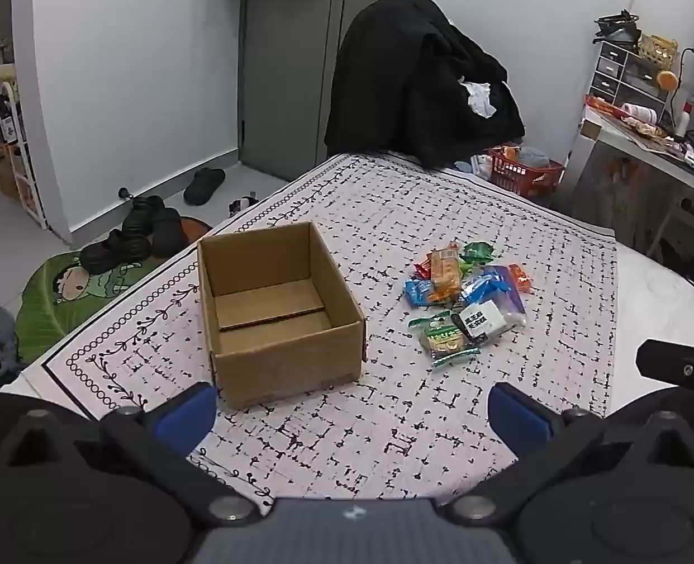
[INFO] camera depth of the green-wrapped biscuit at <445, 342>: 48.0 cm.
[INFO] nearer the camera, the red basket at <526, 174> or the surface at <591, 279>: The surface at <591, 279>.
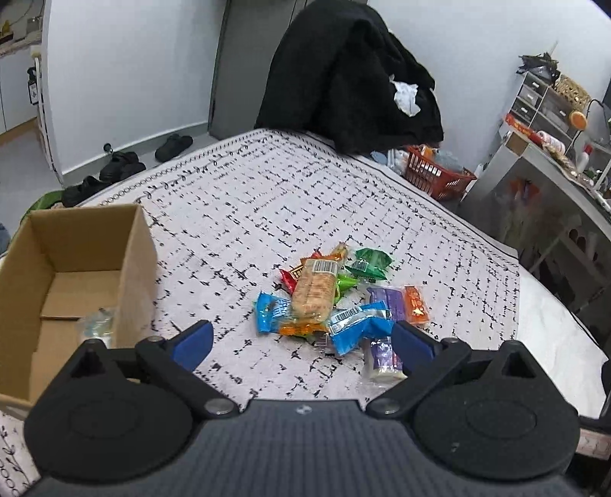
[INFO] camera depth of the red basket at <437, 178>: 53.9 cm.
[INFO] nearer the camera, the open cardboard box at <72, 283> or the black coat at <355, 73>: The open cardboard box.
